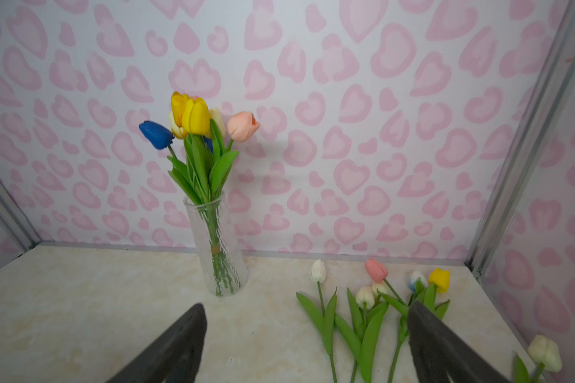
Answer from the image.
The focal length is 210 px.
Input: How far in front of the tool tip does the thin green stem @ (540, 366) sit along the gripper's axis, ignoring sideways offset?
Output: approximately 10.7 cm
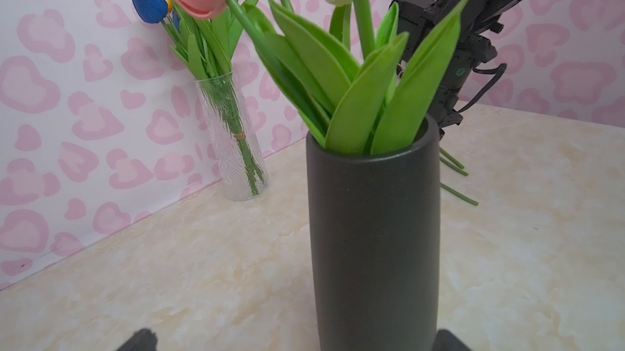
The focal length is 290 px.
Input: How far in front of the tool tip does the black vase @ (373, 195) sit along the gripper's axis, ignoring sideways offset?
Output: approximately 5.7 cm
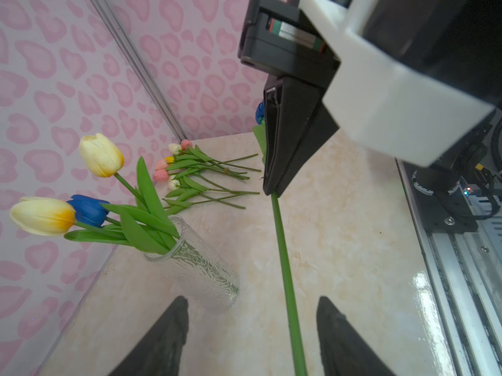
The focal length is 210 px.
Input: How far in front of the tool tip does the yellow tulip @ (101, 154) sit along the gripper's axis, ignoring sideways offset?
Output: approximately 15.6 cm
